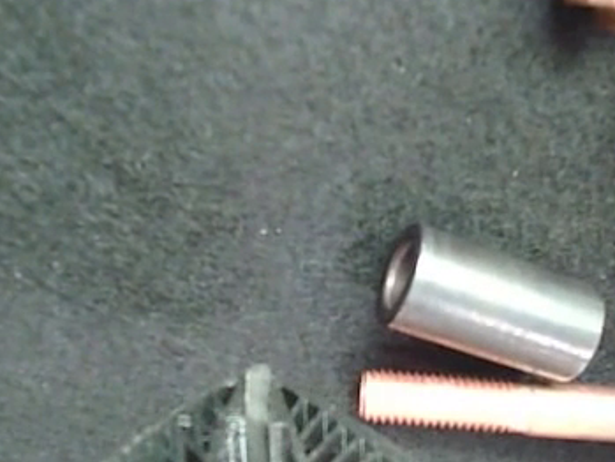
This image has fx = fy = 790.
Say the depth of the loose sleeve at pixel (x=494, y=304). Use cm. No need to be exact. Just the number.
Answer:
12
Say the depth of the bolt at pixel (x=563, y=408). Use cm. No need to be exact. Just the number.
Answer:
13
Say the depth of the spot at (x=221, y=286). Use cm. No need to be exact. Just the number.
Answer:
13
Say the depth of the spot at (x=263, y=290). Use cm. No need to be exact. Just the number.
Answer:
13
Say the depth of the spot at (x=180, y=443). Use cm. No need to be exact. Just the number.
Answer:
11
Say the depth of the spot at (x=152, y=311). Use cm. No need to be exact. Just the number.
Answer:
13
